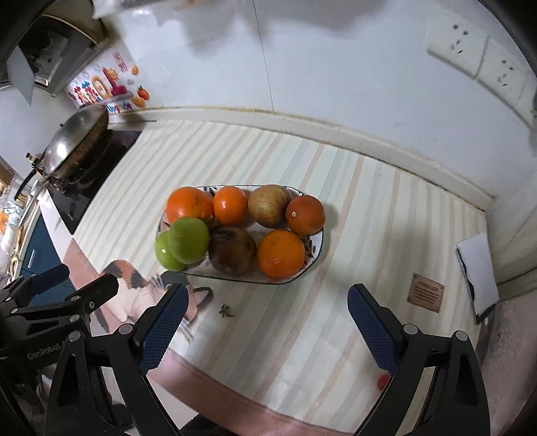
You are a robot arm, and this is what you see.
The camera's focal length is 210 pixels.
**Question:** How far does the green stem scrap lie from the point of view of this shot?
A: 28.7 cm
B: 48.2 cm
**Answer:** A

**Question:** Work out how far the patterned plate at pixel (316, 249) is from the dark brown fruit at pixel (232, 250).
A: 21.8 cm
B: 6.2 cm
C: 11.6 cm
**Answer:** C

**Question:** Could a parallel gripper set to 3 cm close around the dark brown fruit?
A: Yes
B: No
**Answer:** B

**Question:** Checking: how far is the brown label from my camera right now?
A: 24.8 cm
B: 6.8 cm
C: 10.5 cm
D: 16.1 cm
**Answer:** A

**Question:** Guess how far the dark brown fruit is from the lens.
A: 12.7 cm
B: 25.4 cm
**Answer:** B

